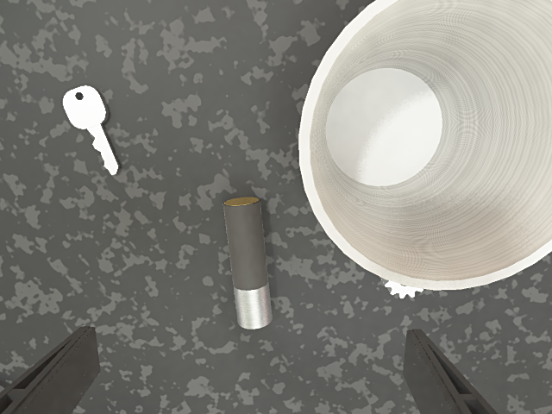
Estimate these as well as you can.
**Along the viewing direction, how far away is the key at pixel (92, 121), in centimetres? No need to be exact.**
19

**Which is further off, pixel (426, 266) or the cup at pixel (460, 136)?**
cup at pixel (460, 136)

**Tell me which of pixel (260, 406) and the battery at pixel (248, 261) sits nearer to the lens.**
battery at pixel (248, 261)

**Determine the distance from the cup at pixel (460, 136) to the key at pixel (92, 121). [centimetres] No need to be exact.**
17

